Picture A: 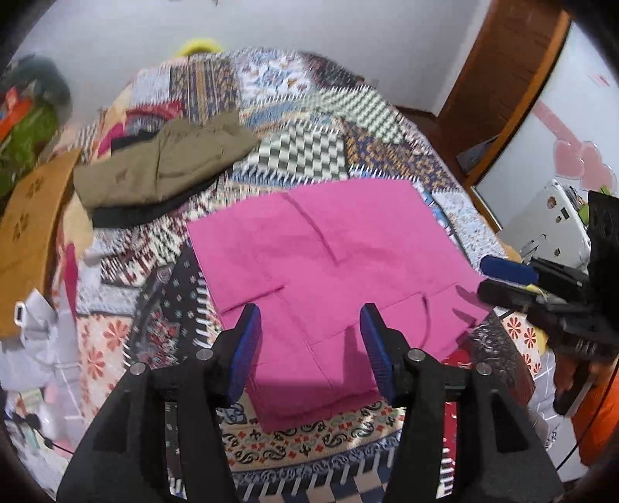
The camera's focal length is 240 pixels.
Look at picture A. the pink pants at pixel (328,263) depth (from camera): 19 centimetres
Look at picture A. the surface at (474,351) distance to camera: 16 centimetres
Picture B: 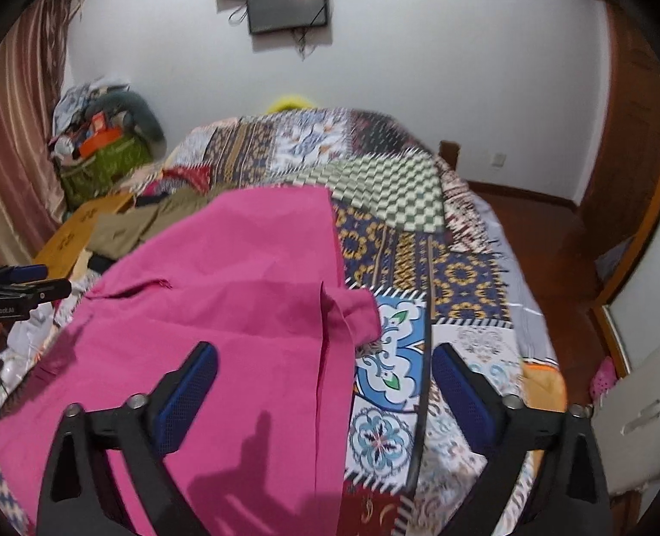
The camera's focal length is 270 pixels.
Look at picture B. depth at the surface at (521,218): 132 centimetres
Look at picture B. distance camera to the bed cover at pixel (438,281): 31 centimetres
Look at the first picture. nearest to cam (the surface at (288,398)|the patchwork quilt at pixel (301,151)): The surface at (288,398)
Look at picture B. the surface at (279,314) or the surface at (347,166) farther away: The surface at (347,166)
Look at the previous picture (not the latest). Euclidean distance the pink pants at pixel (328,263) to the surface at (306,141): 23 centimetres
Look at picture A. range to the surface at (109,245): 26 centimetres
